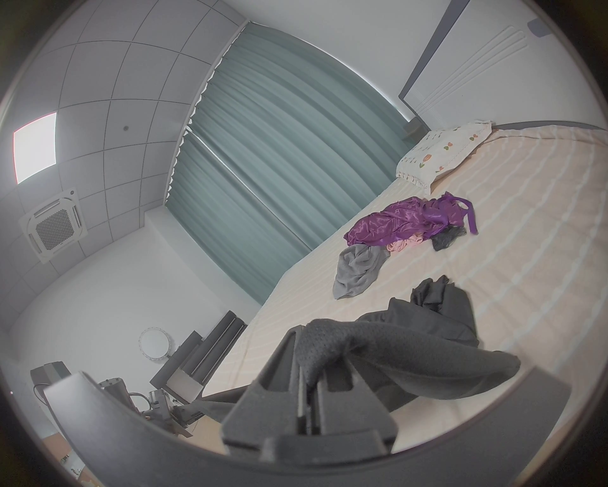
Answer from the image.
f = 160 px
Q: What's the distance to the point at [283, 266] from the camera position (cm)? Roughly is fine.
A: 228
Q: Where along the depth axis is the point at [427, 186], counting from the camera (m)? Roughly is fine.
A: 0.56
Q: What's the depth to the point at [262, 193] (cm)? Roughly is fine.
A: 188
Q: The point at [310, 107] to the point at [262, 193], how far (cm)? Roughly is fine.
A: 108
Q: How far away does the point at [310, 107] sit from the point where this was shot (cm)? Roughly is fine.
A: 131
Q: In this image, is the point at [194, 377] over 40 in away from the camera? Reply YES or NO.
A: YES
